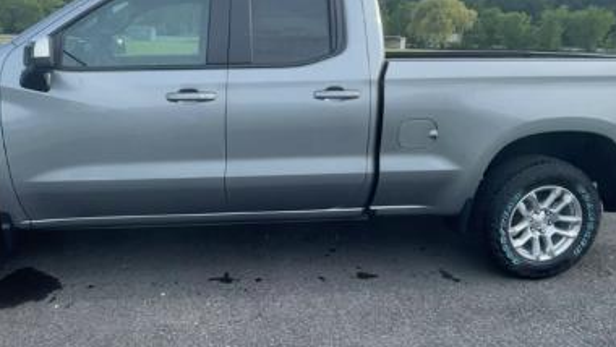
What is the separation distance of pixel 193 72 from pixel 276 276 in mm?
1447

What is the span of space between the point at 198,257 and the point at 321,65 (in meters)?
1.64

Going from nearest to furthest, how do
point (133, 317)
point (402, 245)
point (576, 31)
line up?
1. point (133, 317)
2. point (402, 245)
3. point (576, 31)

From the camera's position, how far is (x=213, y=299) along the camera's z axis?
10.9 ft

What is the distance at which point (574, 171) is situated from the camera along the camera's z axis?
382cm

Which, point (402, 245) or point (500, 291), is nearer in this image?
point (500, 291)

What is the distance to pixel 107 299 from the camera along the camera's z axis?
3243 mm

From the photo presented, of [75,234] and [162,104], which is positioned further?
[75,234]

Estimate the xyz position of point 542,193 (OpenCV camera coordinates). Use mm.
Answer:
(1523, 129, 3830)

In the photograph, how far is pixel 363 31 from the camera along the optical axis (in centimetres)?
342

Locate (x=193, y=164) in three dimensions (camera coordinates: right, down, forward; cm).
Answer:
(-69, -5, 325)

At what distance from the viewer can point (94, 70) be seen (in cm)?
305

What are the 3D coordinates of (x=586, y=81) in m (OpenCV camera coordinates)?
(1.72, -0.58, 3.65)

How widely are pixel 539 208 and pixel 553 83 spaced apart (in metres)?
0.81

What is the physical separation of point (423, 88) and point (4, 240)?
285 cm

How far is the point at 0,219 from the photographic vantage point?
317 centimetres

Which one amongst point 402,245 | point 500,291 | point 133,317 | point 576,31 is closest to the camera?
point 133,317

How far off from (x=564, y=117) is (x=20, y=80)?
330 centimetres

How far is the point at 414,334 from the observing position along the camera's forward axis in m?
3.07

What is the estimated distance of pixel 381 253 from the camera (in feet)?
13.6

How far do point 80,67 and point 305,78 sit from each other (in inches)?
52.0

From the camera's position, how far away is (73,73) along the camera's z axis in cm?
302

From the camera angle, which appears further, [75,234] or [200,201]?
[75,234]
